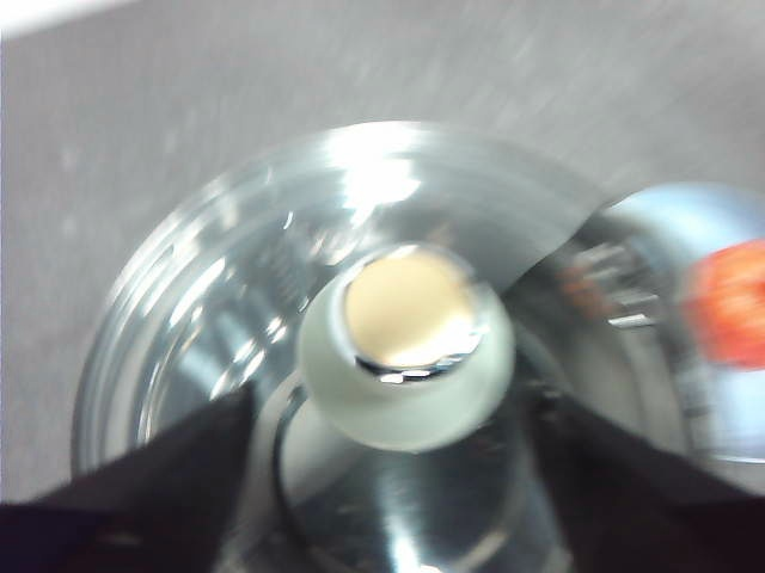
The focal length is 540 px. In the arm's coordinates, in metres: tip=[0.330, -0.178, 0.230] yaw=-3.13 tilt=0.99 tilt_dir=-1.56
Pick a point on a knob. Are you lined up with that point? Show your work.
Knob: pixel (407, 346)
Going straight down, the gripper lands at: (393, 562)
Error right in the image ≈ 0.005 m
Error up in the image ≈ 0.028 m
Image right, in the arm's axes = (cos(yaw), sin(yaw)) = (cos(-3.13), sin(-3.13)) = (-1.000, -0.012)
Image up, in the arm's axes = (-sin(yaw), cos(yaw)) = (0.012, -1.000)
Move = error right * image right + error up * image up = 0.005 * (-1.000, -0.012) + 0.028 * (0.012, -1.000) = (-0.005, -0.028) m
New position = tip + move = (0.330, -0.178) + (-0.005, -0.028) = (0.325, -0.206) m
Distance to move = sqrt((-0.005)^2 + (-0.028)^2) = 0.028 m
Lined up (within 0.02 m)? 0.028 >= 0.02, so no
